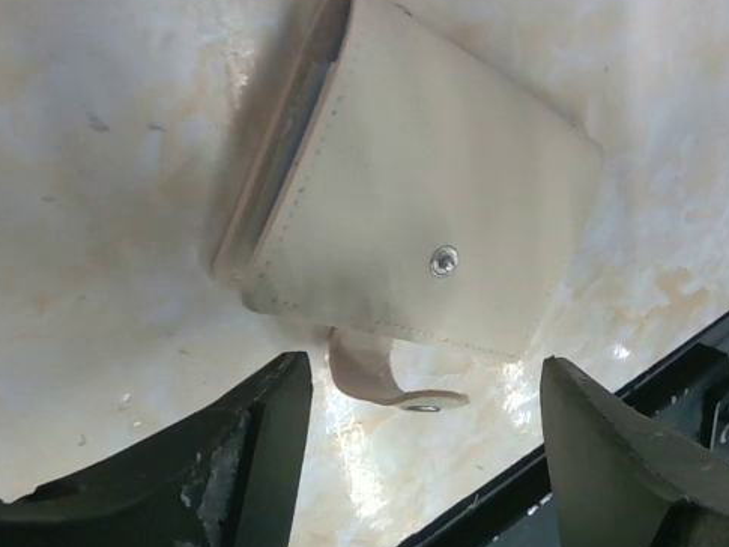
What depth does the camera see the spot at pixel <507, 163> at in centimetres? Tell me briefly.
17.5 cm from the camera.
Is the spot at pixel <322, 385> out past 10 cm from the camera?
Yes
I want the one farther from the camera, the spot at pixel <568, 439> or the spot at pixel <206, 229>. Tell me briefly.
I think the spot at pixel <206, 229>.
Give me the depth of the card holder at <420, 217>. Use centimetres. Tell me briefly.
The depth is 16.5 cm.
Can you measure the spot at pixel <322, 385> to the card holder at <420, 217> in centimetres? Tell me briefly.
~6.1 cm
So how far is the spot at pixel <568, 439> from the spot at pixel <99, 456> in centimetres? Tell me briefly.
I'd say 11.4 cm.
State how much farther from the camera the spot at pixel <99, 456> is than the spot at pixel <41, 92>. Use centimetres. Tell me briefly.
By about 3.4 cm.
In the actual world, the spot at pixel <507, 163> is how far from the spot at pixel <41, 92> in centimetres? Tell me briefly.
Just about 11.0 cm.
